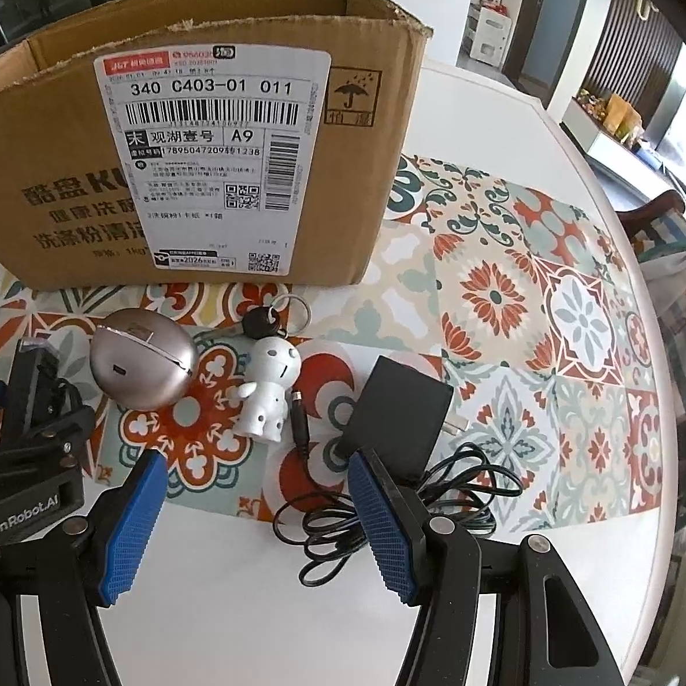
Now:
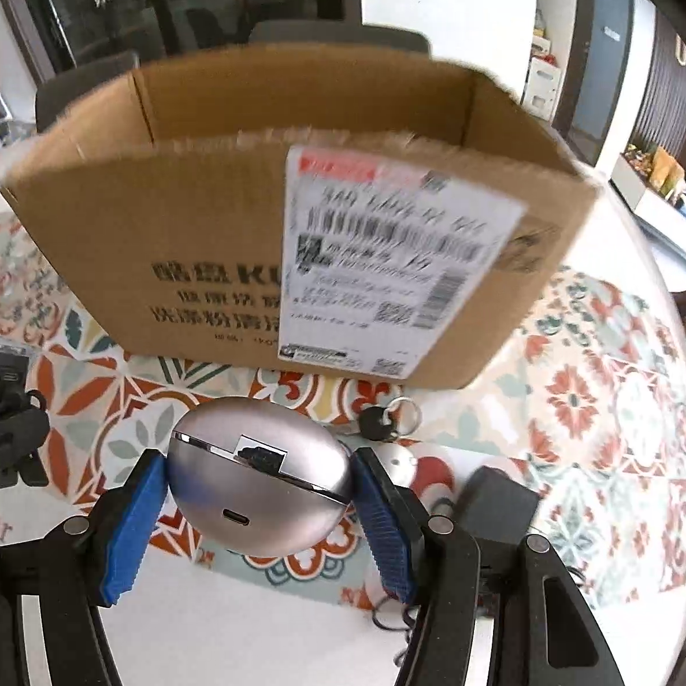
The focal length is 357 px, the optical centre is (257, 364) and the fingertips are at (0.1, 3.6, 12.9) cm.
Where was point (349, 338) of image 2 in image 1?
[210, 232]
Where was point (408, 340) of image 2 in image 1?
[269, 225]
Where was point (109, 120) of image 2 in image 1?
[3, 81]
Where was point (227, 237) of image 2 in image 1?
[71, 149]
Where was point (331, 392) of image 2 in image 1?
[216, 298]
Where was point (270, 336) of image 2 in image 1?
[140, 243]
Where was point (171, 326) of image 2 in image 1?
[57, 252]
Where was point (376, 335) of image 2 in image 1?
[235, 224]
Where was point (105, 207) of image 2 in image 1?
out of view
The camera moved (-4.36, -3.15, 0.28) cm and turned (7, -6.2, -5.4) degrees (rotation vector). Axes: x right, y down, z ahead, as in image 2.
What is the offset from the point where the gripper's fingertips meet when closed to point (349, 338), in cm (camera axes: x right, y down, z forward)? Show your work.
Same point in image 1: (210, 232)
Lens distortion: small
Without the rotation = (210, 232) rotated by (-7, 6.2, 5.4) degrees = (260, 278)
Parallax in x = 260 − 349 = -89 px
Pixels from centre = 260 − 257 = 3 px
Depth = (focal length × move right − pixels from centre × move ahead) / parallax = (357 × (-4.36) − 3 × 0.28) / (-89) = (-1556.52 − 0.84) / (-89) = -1557.36 / (-89) = 17.5 cm
Right of the camera = (x − centre x) × depth / focal length = (349 − 257) × 17.5 / 357 = 4.5 cm
Down from the camera = (y − centre y) × depth / focal length = (338 − 364) × 17.5 / 357 = -1.3 cm
Offset = (right, down, depth) − fingertips = (4.5, -1.3, 17.5) − (0.1, 3.6, 12.9) = (4.4, -4.9, 4.6) cm
Would closing now pinch that exact spot? no
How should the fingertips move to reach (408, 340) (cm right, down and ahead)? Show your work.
Same point in image 1: (269, 225)
Lens distortion: too large to triangulate
Depth ≈ 15.8 cm
Right of the camera ≈ 7.1 cm
Down from the camera ≈ -1.2 cm
Offset = (right, down, depth) − fingertips = (7.1, -1.2, 15.8) − (0.1, 3.6, 12.9) = (7.0, -4.8, 2.9) cm
Would closing now pinch that exact spot? no
